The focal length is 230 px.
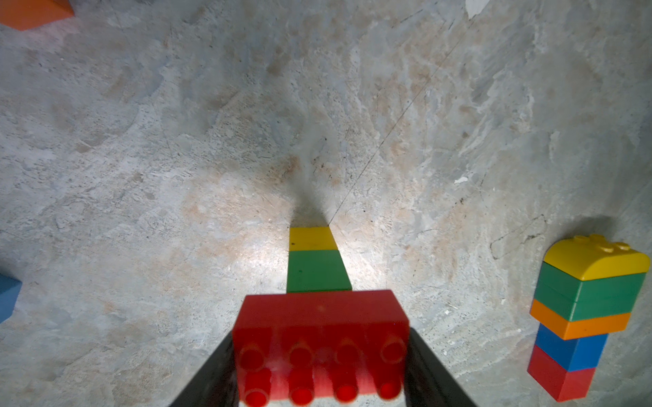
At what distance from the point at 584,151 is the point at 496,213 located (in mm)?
86

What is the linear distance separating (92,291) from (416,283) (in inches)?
10.44

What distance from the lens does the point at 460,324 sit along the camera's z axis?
228 millimetres

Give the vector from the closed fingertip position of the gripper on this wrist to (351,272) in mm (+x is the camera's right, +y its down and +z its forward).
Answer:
(26, 2, 103)

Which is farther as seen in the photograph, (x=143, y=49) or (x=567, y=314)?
(x=567, y=314)

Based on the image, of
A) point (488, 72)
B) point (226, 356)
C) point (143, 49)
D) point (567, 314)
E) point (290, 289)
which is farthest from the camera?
point (567, 314)

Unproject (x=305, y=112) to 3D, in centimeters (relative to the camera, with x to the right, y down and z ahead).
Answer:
(-1.1, -6.2, 15.9)

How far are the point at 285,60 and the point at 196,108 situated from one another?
0.214ft

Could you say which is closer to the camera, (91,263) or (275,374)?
(275,374)

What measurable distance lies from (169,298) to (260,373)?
14.6 centimetres

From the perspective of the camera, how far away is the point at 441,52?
15.8 centimetres

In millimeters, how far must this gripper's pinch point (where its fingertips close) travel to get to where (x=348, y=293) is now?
20

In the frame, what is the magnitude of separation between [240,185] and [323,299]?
10.7 cm

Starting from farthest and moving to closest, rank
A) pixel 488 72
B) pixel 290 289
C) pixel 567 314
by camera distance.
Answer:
pixel 567 314 > pixel 488 72 > pixel 290 289

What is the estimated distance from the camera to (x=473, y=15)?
0.506ft

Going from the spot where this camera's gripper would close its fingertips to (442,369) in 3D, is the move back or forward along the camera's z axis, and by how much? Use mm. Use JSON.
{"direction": "back", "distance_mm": 25}

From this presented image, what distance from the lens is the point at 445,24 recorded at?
15.4 centimetres

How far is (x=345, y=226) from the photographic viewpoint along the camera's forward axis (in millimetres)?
185

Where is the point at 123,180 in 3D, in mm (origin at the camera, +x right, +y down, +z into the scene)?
(-137, -18, 157)

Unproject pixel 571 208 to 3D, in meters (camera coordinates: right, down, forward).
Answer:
(0.225, 0.000, 0.206)

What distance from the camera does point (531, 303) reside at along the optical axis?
232 mm

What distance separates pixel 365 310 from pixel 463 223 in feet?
0.500

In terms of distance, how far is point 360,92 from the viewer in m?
0.159

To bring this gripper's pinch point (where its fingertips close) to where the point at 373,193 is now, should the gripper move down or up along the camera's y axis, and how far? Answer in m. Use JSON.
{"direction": "up", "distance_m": 0.061}

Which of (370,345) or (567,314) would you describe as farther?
(567,314)

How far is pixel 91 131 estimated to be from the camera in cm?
14.7

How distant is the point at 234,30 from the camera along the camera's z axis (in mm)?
142
